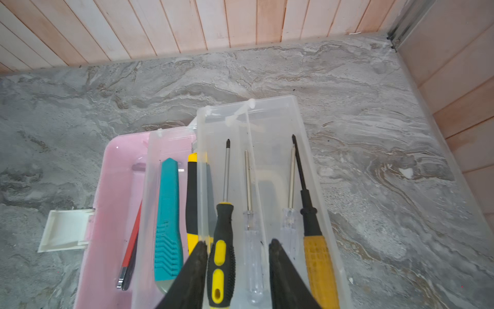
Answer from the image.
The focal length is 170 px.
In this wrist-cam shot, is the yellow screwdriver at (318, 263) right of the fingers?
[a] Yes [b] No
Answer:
[a] Yes
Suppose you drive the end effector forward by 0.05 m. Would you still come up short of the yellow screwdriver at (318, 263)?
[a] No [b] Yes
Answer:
[a] No
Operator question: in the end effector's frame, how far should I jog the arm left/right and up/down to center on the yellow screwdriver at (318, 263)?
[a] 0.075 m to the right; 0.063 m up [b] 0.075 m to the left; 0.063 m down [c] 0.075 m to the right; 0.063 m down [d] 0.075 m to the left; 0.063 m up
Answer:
[c] 0.075 m to the right; 0.063 m down
